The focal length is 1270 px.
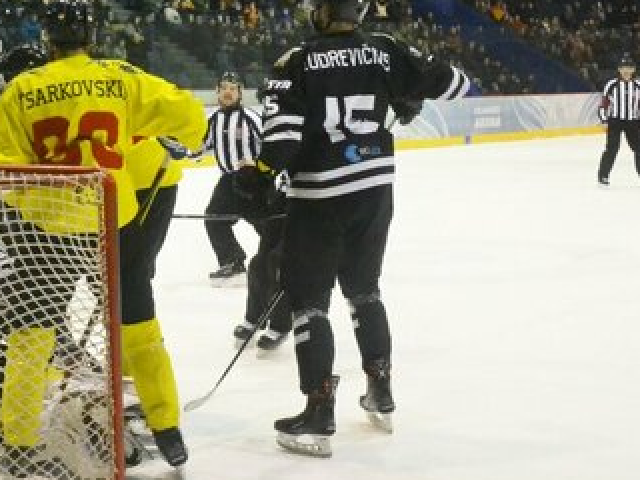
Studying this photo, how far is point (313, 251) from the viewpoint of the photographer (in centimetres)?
385

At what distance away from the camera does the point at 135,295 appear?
3.39 m

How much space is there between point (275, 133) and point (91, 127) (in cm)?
67

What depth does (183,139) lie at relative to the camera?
3.40 m

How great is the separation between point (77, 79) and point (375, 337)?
1.38m

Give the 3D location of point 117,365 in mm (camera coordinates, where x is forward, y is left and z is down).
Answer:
(2932, 469, 290)

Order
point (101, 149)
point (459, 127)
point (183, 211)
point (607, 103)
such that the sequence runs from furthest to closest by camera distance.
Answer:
point (459, 127) → point (607, 103) → point (183, 211) → point (101, 149)

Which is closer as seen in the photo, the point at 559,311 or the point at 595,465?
the point at 595,465

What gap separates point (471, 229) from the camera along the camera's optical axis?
933cm

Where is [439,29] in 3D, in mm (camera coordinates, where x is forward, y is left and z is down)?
(20221, -1857, -3315)

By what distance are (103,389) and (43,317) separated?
1.09 feet

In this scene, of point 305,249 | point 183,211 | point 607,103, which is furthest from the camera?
point 607,103

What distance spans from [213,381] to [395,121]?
4.32 feet

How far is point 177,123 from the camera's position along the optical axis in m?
3.37

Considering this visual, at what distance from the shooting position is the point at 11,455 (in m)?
3.23

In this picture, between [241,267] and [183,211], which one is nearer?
[241,267]

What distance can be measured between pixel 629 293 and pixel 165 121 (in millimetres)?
4049

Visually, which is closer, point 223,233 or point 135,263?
point 135,263

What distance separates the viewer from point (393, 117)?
4132 mm

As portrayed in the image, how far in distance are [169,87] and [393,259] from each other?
4675 millimetres

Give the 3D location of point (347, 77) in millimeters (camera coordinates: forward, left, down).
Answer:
(3765, -79, -480)

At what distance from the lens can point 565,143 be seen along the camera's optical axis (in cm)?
1893

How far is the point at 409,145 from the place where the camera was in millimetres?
17635
